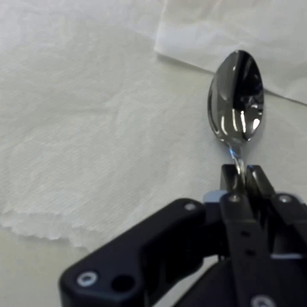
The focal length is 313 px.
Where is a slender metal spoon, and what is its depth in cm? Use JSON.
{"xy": [236, 98], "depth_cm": 18.0}
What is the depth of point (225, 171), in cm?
15.8
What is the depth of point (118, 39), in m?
0.181
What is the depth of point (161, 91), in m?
0.186
